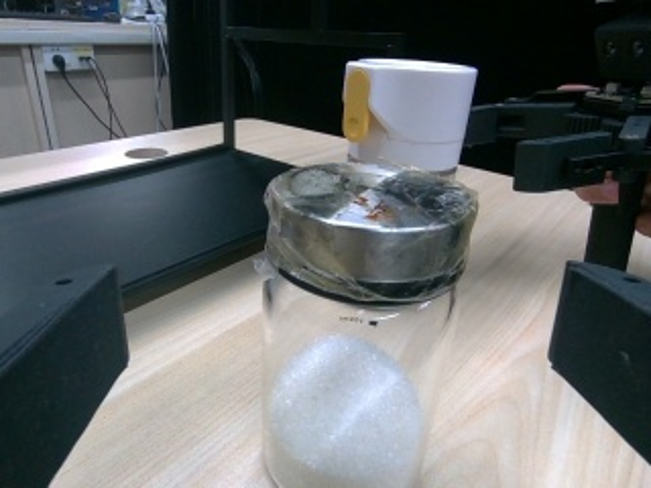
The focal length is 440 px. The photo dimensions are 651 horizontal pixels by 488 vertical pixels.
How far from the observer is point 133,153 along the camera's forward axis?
0.496 meters

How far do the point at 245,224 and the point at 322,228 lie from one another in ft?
0.732

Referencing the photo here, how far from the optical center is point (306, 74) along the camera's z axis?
1.218 meters

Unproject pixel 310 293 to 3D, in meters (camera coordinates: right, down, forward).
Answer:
(-0.004, 0.012, 0.109)

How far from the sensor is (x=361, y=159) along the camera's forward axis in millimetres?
216

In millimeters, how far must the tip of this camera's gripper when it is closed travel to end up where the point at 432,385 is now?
46

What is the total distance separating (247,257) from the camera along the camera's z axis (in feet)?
0.959

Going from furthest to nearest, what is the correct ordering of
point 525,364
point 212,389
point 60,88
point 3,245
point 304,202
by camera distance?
point 60,88 → point 3,245 → point 525,364 → point 212,389 → point 304,202

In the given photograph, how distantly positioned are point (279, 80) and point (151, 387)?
1236 mm

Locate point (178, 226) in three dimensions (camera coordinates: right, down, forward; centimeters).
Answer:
(-10.5, -1.2, 30.7)

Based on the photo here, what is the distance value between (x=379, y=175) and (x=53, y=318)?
0.094m

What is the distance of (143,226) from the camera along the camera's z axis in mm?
304

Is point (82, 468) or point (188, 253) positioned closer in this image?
point (82, 468)

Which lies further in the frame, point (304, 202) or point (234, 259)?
point (234, 259)

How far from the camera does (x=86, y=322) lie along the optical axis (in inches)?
2.90

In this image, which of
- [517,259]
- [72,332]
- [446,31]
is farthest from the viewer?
[446,31]

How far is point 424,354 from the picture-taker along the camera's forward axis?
0.389ft

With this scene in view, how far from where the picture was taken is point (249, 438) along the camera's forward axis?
16.5 centimetres

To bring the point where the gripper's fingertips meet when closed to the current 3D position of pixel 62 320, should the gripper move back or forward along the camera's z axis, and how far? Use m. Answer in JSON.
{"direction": "back", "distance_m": 0.046}

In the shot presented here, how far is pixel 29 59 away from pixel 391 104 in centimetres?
140.5

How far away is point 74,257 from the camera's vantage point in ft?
0.858

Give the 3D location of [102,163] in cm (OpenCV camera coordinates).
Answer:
(-23.9, -8.6, 45.7)

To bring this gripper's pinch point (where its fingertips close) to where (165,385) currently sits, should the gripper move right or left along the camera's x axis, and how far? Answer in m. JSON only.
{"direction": "left", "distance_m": 0.072}

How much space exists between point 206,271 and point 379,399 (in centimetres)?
17.3

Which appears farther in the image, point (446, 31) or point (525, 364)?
point (446, 31)

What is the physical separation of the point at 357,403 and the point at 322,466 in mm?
28

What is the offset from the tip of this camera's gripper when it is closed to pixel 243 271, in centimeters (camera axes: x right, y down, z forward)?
(-5.6, 1.1, 16.2)
